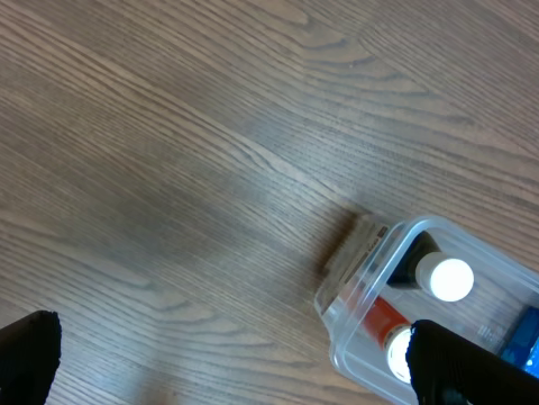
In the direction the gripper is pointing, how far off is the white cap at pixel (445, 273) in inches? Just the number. 4.9
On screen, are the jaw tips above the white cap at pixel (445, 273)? no
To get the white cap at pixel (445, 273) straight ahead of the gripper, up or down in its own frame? down
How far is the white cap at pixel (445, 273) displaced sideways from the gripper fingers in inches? 5.5 right
